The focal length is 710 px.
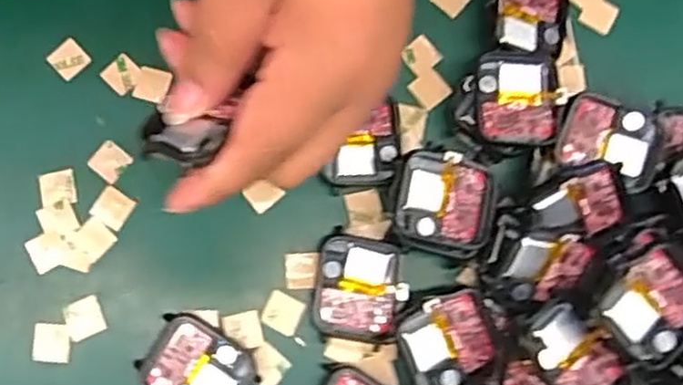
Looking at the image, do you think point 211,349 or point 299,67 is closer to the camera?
point 299,67

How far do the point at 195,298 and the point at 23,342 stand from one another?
77 mm

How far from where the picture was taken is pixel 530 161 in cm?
33.3

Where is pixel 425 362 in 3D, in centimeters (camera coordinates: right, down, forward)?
(3.2, 6.8, 31.2)

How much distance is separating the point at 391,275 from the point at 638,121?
5.05 inches

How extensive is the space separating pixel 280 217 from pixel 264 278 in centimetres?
2.8

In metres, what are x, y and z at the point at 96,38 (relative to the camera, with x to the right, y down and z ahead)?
(-0.117, -0.073, 0.319)

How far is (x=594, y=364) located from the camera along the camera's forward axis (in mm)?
317

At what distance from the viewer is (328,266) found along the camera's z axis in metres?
0.318

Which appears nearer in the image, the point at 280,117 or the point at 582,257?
the point at 280,117

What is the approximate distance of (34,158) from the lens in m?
0.311

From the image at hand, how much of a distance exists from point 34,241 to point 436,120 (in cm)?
19.2

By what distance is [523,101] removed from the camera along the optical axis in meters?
0.330

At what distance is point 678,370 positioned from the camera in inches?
12.08

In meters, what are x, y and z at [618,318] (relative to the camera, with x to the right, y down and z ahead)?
(0.108, 0.048, 0.310)

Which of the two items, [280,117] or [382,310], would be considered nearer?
[280,117]

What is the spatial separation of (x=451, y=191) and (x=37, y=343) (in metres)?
0.190

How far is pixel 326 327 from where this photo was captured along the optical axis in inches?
12.58

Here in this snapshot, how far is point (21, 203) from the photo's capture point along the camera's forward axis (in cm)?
30.8

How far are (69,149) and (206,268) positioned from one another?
83mm

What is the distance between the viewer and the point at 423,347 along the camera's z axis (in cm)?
31.2
